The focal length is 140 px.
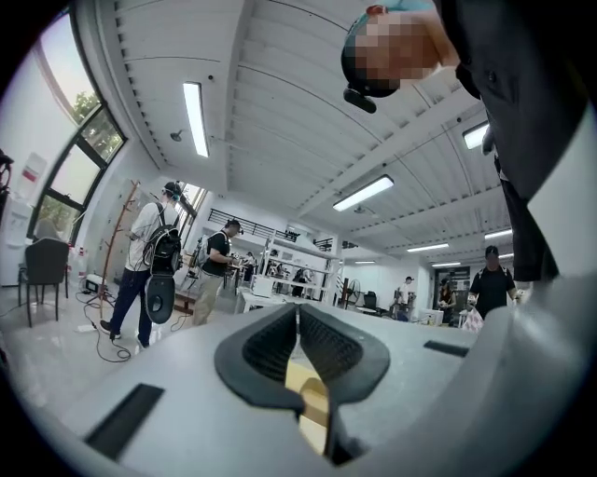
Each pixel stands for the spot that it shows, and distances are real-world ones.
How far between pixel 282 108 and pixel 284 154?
765mm

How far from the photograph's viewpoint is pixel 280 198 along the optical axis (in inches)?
137.67

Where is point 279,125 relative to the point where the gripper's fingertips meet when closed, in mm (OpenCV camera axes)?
(-212, -1521, 1468)

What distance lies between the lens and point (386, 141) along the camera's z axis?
1.380 meters

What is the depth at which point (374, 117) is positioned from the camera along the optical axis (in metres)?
1.194

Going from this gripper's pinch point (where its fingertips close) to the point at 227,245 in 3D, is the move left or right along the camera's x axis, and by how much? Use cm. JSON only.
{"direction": "left", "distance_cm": 98.8}

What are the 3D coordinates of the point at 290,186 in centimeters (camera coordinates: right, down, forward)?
(-9.2, -105.7, 293.4)

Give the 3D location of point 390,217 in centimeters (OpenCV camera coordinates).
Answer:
(237.6, -45.2, 309.2)

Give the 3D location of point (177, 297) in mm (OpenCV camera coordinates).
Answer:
(-2395, 1275, 2245)

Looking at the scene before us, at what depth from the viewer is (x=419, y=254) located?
14.221 feet

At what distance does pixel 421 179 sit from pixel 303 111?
2069 mm

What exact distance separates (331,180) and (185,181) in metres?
3.409

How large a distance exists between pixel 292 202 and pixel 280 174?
104.8cm

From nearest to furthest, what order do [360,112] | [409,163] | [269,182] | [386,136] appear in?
[360,112], [386,136], [409,163], [269,182]

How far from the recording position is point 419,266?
168.05 inches

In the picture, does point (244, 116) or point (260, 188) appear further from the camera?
point (260, 188)

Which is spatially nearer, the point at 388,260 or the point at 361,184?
the point at 361,184

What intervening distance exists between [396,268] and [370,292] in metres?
1.829

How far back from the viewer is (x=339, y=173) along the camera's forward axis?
7.378 feet

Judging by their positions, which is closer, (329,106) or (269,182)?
(329,106)

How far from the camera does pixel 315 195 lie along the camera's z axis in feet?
9.852

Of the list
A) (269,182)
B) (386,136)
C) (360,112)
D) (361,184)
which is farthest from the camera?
(269,182)

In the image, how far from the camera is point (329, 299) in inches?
147.33

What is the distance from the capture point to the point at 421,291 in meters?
4.181

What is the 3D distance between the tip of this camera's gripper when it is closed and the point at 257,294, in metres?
2.063

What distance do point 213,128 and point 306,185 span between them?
77.46 inches

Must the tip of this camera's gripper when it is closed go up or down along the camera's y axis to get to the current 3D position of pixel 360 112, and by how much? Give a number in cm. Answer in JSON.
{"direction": "up", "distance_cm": 144.2}
